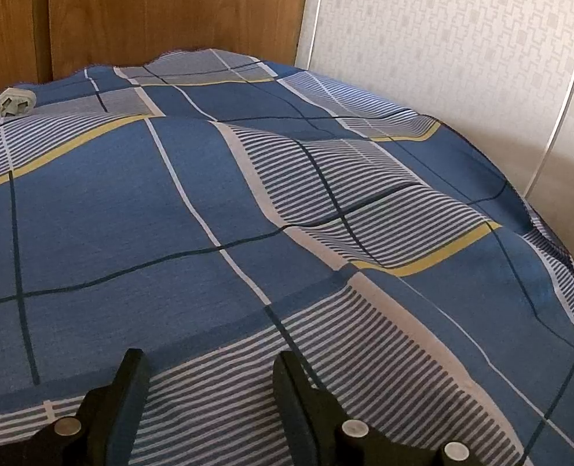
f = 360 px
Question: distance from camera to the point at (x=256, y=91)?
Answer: 368 millimetres

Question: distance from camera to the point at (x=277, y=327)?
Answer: 138 millimetres

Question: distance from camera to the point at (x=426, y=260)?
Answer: 195 millimetres

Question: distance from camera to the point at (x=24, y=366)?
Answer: 94 millimetres

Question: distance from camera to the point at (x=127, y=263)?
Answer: 147 millimetres

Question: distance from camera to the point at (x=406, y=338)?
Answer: 126 millimetres

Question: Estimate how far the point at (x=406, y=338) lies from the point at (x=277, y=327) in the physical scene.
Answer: 51 millimetres

